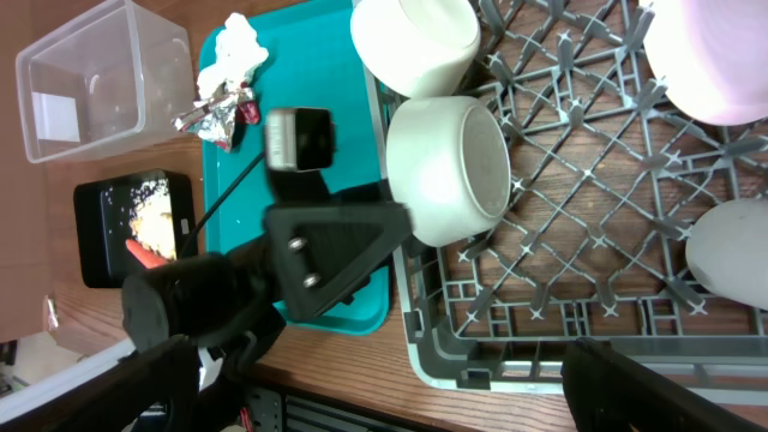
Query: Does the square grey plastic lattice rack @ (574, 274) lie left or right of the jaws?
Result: right
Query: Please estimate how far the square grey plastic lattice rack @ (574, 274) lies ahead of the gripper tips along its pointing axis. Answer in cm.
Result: 24.3
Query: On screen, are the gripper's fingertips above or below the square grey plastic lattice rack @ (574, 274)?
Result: below
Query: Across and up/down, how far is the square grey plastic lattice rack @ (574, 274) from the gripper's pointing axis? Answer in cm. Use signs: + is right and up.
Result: 18.4, -13.5
